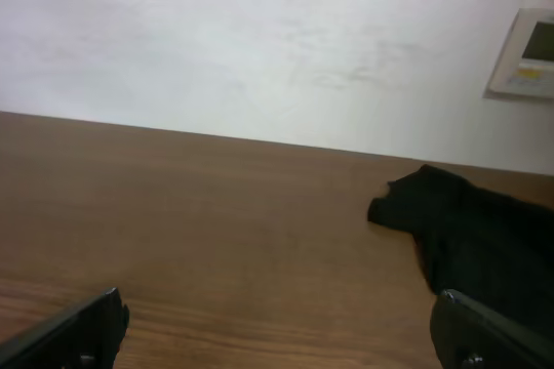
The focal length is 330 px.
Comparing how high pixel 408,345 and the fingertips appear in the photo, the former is lower.
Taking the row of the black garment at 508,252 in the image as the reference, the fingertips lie below it.
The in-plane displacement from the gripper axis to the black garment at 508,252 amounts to 26.0 centimetres to the right and 15.7 centimetres down.
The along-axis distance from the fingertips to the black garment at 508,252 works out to 23.9 centimetres.
